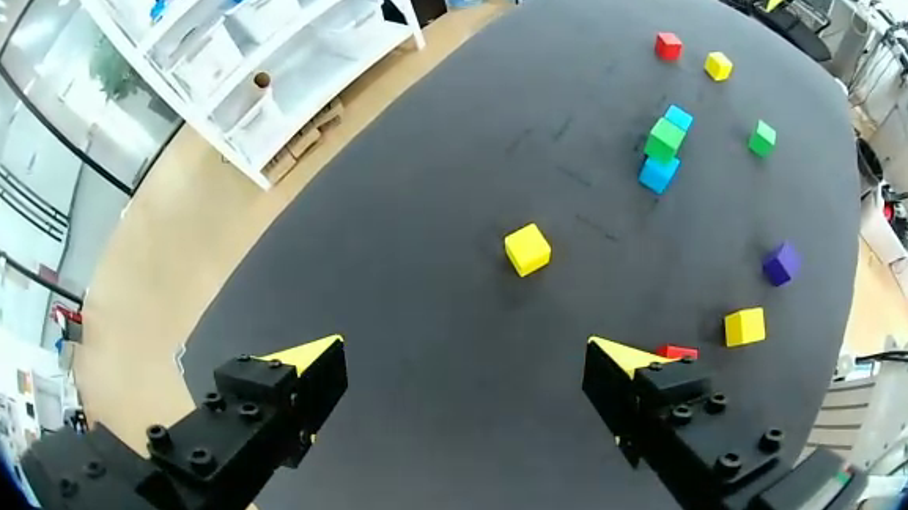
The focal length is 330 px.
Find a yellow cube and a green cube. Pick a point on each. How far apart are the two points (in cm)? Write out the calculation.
Yellow cube: at (527, 246), depth ≈ 27.7 cm
Green cube: at (666, 136), depth ≈ 26.4 cm
Offset in the image plane ≈ 17.0 cm
Depth offset = 27.7 - 26.4 = 1.3 cm
Total distance = sqrt(offset in the image plane^2 + depth offset^2) = sqrt(17.0^2 + 1.3^2) = 17.0 cm
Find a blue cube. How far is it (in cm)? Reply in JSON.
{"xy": [657, 175], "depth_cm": 28.6}
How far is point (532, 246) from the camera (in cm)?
27.7
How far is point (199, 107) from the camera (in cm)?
94.6
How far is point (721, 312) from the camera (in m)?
0.238
